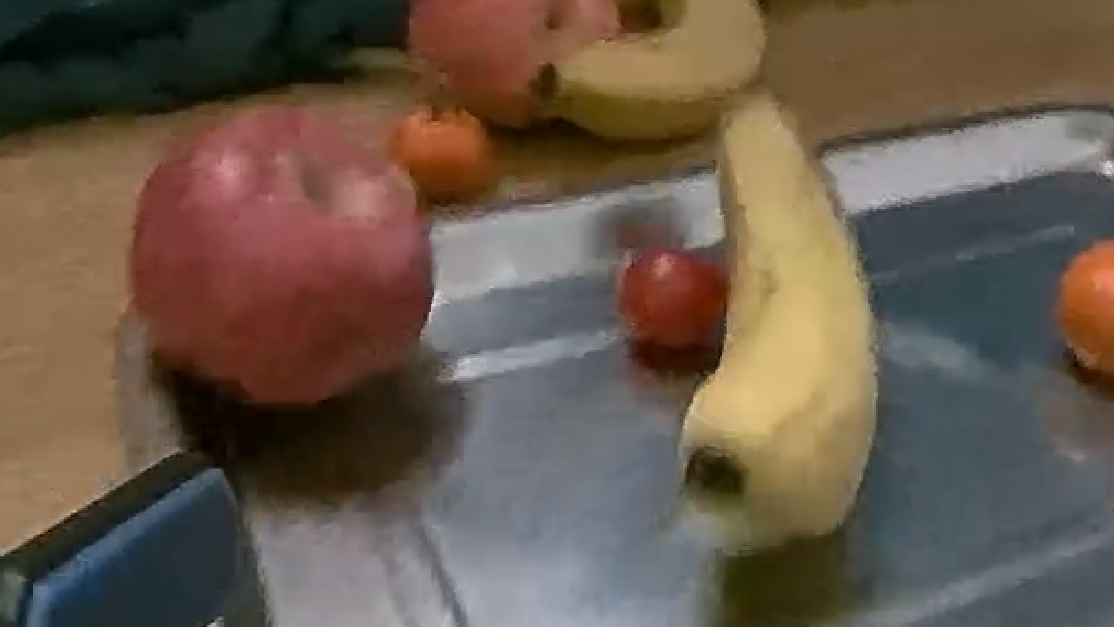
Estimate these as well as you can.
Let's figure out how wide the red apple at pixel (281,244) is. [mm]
About 63 millimetres.
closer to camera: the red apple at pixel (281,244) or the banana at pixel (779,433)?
Going with the banana.
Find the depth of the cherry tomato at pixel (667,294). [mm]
The camera is 314 millimetres from the cherry tomato at pixel (667,294).
